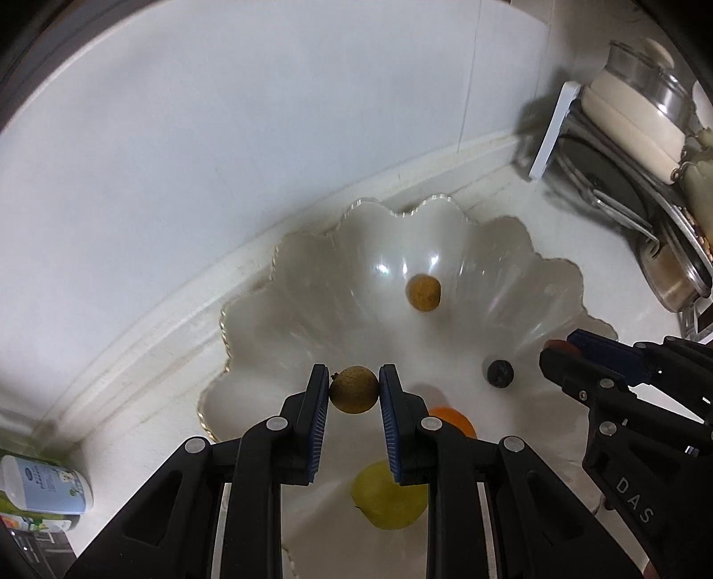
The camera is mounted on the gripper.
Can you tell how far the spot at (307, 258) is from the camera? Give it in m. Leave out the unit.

0.190

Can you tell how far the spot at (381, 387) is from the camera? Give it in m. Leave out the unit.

0.111

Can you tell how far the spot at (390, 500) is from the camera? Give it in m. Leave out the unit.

0.121

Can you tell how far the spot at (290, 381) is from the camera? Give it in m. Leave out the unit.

0.187

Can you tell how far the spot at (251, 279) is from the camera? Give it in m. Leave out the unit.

0.212

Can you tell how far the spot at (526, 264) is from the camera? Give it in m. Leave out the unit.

0.186

